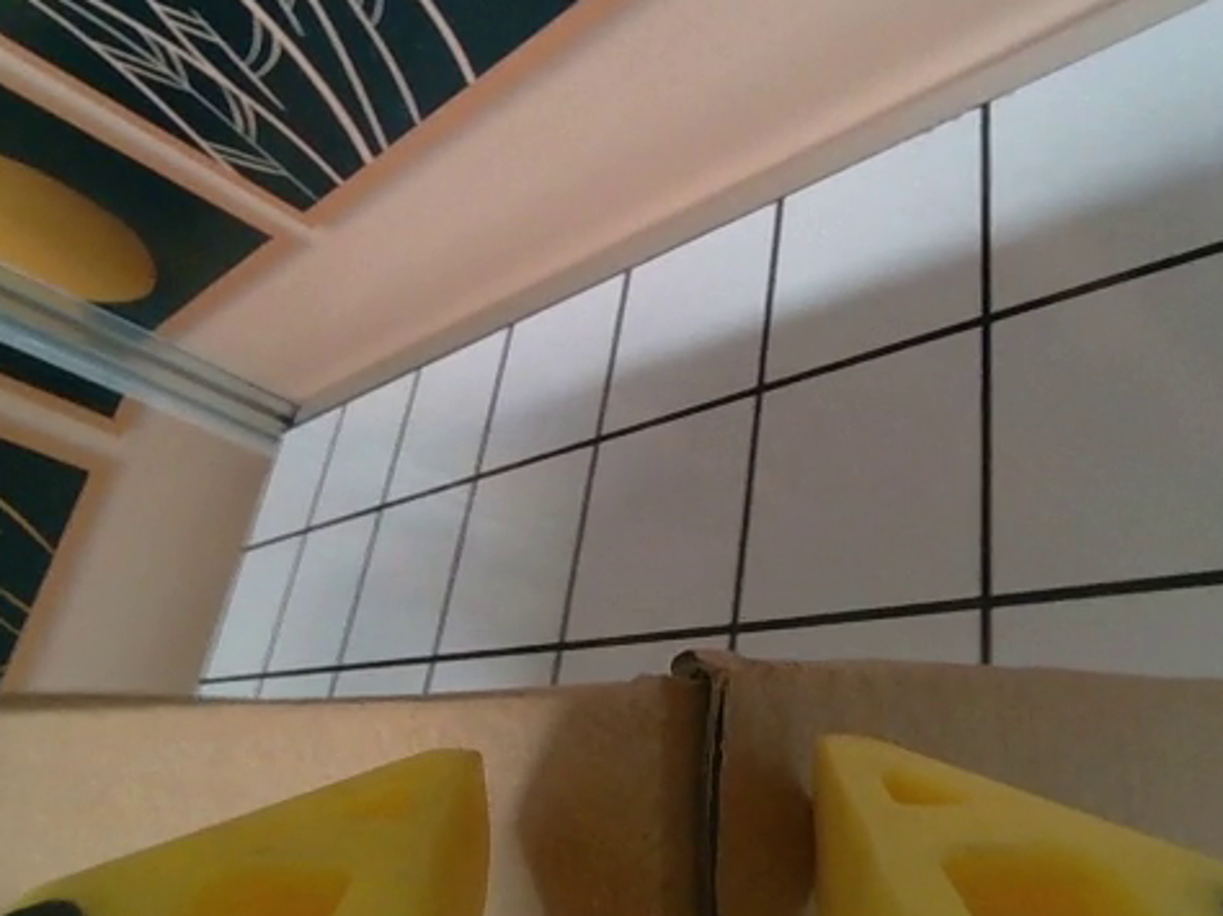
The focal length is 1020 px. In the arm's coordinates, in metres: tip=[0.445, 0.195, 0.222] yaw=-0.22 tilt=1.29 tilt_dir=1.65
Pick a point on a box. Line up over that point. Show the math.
Box: pixel (1087, 728)
Going straight down, the gripper lands at: (643, 799)
Gap right in the picture ≈ 0.017 m
Gap up in the picture ≈ 0.020 m
Picture right, in the arm's axes = (cos(yaw), sin(yaw)) = (cos(-0.22), sin(-0.22)) = (0.976, -0.218)
Picture up, in the arm's axes = (-sin(yaw), cos(yaw)) = (0.218, 0.976)
Move = gap right × picture right + gap up × picture up = 0.017 × (0.976, -0.218) + 0.020 × (0.218, 0.976) = (0.021, 0.016) m
Goal = tip + move = (0.445, 0.195) + (0.021, 0.016) = (0.466, 0.211) m
Distance to move = √(0.021² + 0.016²) = 0.026 m
Lined up already (within 0.02 m)? 0.026 ≥ 0.02, so no
